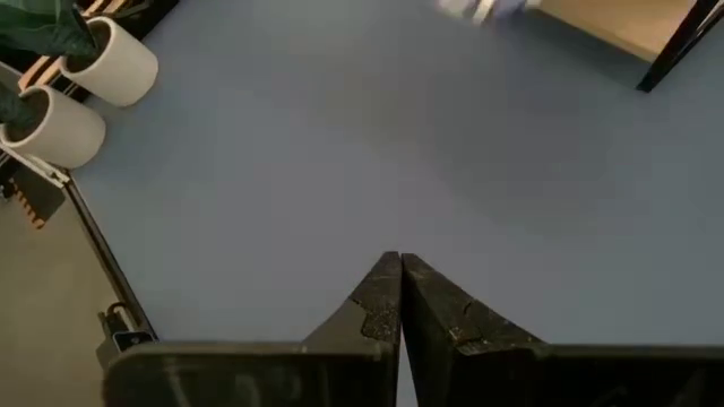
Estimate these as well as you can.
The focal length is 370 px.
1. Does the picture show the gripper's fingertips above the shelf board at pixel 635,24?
No.
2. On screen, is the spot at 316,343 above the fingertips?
No.
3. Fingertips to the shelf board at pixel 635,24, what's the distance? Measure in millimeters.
About 359 mm.
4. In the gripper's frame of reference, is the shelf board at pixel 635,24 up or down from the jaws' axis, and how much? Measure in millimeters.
94 mm up.
